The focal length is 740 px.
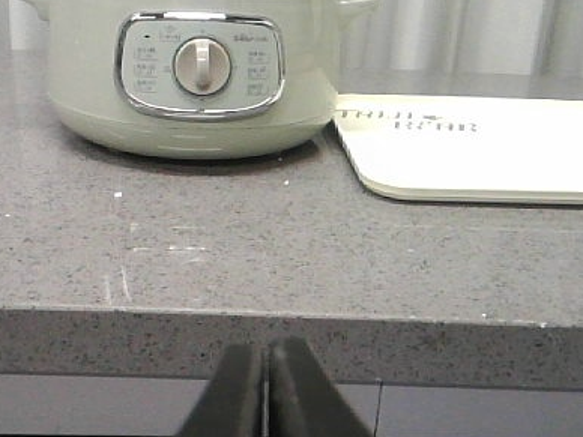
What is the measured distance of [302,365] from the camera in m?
0.110

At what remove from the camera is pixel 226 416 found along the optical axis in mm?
92

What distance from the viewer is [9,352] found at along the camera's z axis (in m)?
0.376

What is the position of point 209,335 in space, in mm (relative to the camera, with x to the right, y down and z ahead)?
(-42, 59, 378)

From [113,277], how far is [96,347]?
1.58 inches

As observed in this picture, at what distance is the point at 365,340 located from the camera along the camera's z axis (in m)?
0.384

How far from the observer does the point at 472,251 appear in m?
0.459

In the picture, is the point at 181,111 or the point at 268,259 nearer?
the point at 268,259

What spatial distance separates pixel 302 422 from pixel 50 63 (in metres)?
0.533

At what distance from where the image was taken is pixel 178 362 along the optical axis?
0.384 m

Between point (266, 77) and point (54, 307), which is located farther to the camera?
point (266, 77)

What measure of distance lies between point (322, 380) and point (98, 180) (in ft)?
1.473

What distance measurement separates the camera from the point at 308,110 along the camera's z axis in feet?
1.882

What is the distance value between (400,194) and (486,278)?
0.112m

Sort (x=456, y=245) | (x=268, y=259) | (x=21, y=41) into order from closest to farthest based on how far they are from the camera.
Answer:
(x=268, y=259)
(x=456, y=245)
(x=21, y=41)

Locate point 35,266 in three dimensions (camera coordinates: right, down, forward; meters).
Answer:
(-0.139, 0.026, 0.403)

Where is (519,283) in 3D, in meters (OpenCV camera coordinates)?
(0.127, 0.036, 0.426)

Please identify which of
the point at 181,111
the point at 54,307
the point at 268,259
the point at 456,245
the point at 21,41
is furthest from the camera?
the point at 21,41

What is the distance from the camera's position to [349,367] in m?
0.390

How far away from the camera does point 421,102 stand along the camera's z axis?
2.509 feet

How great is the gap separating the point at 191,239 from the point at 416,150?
247mm

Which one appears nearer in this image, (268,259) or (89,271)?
(89,271)

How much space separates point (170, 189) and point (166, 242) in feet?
0.281
